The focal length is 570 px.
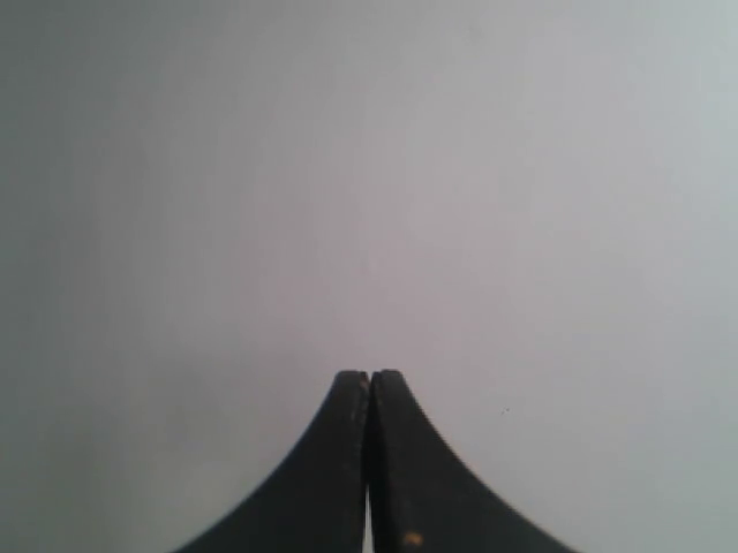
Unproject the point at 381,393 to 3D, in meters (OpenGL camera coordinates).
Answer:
(0.003, -0.025, -0.102)

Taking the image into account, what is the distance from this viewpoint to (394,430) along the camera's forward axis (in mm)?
90

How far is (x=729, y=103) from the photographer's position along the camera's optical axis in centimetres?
32.8

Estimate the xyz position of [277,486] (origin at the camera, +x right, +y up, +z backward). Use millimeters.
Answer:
(-12, -30, -74)

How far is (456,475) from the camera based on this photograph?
0.08 metres

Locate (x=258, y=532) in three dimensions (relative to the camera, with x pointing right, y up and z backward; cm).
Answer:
(-1.2, -3.1, -6.3)

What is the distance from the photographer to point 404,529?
0.06m

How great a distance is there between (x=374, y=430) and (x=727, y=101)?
33.1 centimetres

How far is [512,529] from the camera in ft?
0.21

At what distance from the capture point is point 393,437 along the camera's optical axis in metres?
0.09

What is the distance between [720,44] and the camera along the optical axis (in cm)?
33.5

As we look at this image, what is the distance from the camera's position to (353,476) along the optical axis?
0.256 feet

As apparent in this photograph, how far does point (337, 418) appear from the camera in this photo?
9.3cm
